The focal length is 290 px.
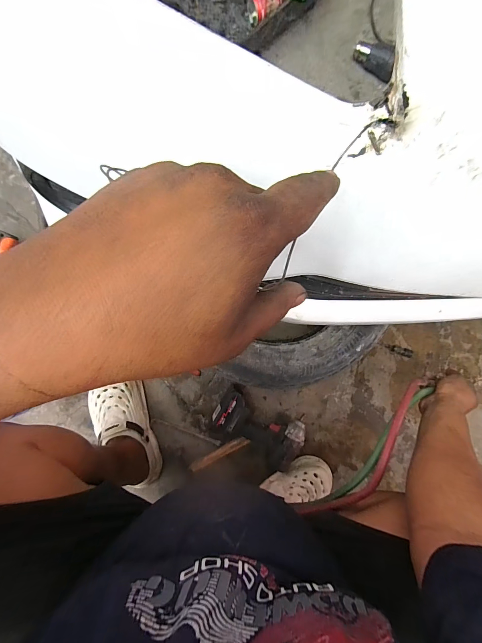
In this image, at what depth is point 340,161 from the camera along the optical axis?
0.22 metres

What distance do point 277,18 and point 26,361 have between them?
3.296ft

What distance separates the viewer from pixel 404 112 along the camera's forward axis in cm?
18.9

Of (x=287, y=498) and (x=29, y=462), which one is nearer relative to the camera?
(x=29, y=462)

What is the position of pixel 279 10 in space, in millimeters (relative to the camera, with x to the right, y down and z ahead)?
(96, -767, 714)

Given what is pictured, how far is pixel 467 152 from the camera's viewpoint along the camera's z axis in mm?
204

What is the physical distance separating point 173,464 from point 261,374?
1.204 ft

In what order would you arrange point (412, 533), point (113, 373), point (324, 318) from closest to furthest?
point (113, 373) → point (412, 533) → point (324, 318)

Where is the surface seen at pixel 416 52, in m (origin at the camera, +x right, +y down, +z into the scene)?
(0.101, -0.154, 0.166)

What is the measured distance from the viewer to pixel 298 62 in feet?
2.60

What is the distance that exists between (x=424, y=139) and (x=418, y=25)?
0.06 m

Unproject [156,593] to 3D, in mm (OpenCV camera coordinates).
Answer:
(-65, 210, 223)

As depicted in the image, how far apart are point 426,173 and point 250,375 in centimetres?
44.5

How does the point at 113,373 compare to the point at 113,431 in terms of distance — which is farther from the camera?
the point at 113,431

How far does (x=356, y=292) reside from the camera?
0.46 metres

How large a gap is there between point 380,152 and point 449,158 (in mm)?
47

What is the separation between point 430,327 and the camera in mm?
798

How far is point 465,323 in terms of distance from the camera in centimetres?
80.2

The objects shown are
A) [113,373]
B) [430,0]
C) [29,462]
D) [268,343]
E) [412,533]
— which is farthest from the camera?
[268,343]

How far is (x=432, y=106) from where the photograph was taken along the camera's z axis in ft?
0.60

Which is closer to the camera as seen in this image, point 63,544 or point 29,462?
point 29,462

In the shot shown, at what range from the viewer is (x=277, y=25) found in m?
0.73

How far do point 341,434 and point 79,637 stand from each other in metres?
0.71
